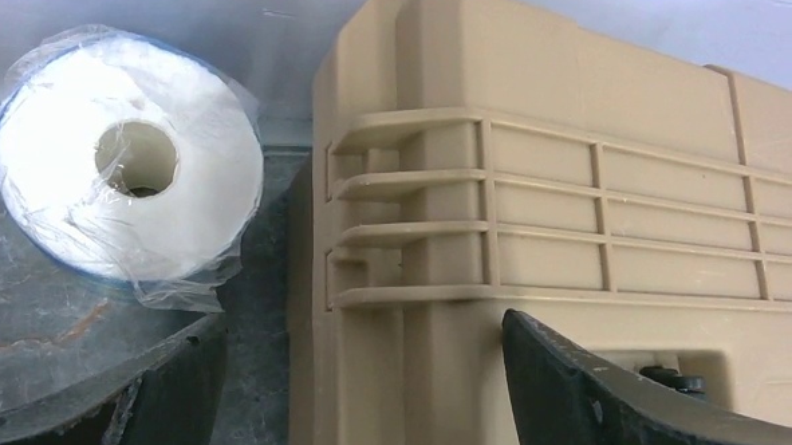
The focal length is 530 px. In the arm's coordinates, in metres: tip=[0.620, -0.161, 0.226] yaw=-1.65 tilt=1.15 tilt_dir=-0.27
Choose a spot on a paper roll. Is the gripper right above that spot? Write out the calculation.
Paper roll: pixel (126, 154)
Going straight down, the gripper lands at: (350, 333)
Gap right in the picture ~ -0.073 m
Gap up in the picture ~ 0.086 m
Picture right, in the arm's axes = (cos(yaw), sin(yaw)) = (cos(-1.65), sin(-1.65)) = (-0.079, -0.997)
Picture up, in the arm's axes = (-sin(yaw), cos(yaw)) = (0.997, -0.079)
Move = gap right * picture right + gap up * picture up = -0.073 * (-0.079, -0.997) + 0.086 * (0.997, -0.079) = (0.092, 0.066) m
New position = tip + move = (0.620, -0.161) + (0.092, 0.066) = (0.712, -0.095) m
Distance to move = sqrt(0.092**2 + 0.066**2) = 0.113 m
Lined up (within 0.02 m)? 0.113 >= 0.02, so no
